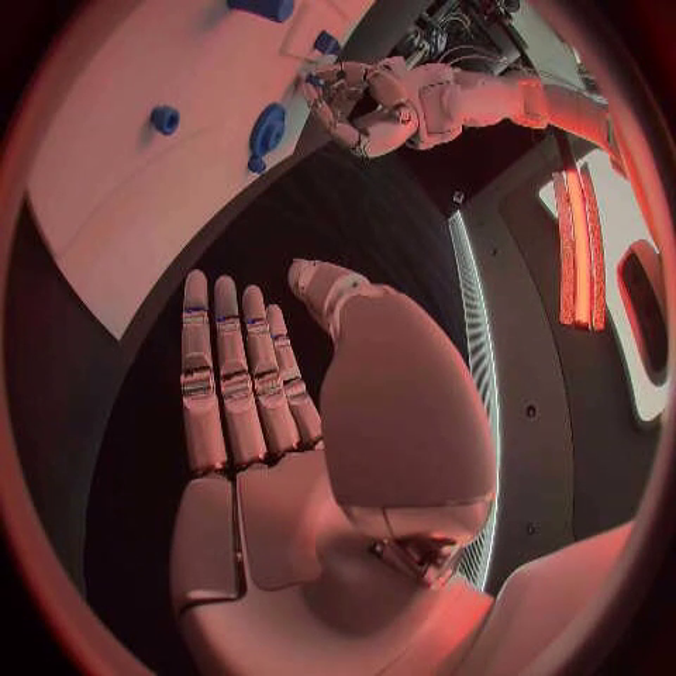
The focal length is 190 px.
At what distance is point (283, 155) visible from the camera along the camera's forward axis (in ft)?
0.951

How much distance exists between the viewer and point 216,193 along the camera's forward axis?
17.3 centimetres

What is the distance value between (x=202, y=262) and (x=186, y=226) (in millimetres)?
84

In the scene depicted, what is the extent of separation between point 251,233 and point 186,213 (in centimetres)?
16.5

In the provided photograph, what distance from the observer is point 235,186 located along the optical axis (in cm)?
20.7

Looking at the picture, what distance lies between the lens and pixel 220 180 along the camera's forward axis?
166mm

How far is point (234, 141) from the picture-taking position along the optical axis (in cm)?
14.3

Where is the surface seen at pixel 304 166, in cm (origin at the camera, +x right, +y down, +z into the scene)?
(-7.9, -37.2, 43.3)

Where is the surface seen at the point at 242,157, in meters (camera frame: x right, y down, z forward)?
(-0.112, -0.179, 0.177)

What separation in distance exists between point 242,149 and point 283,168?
24.1 centimetres

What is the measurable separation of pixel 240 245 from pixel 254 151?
130 mm

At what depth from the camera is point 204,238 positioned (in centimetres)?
22.6

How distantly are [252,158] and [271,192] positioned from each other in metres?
0.156

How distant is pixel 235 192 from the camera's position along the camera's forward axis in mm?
215

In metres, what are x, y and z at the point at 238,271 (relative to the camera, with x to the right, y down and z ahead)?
(-0.154, -0.087, 0.277)

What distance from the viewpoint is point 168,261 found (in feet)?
0.492

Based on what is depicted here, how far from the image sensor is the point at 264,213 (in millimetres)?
323
